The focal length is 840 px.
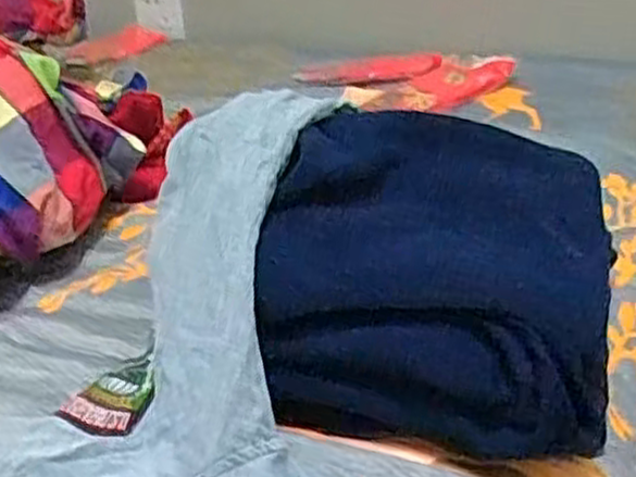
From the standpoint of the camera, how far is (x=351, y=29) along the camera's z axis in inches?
55.01

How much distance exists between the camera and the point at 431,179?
61.2 cm

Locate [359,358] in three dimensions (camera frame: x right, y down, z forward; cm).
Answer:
(2.5, 7.3, 52.1)

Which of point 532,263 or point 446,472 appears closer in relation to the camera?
point 446,472

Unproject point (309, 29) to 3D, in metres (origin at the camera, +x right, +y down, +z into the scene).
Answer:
(-0.016, -0.357, 1.439)

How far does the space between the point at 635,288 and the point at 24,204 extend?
52.0 centimetres

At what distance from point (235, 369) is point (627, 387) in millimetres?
315

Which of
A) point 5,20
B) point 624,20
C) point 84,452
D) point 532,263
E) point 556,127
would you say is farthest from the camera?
point 624,20

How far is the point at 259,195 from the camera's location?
0.57 metres

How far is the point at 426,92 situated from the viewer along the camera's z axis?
1.07 m

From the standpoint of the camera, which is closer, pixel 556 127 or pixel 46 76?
pixel 46 76

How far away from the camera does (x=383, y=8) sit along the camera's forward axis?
4.318ft

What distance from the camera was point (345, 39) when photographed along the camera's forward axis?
1437mm

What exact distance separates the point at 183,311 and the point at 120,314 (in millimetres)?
176

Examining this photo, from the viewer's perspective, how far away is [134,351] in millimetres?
666

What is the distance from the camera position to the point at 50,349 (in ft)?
2.19

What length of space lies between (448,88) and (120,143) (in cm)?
44.9

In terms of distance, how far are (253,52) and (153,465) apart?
0.84 metres

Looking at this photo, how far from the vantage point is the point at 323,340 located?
52.6cm

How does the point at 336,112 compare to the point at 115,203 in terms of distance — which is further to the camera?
the point at 115,203

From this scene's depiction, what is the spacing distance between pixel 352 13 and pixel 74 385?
2.926ft

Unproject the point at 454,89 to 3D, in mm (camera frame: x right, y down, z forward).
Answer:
(172, -188, 1072)

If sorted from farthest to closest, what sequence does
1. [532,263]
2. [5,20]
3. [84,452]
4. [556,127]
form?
[5,20]
[556,127]
[532,263]
[84,452]
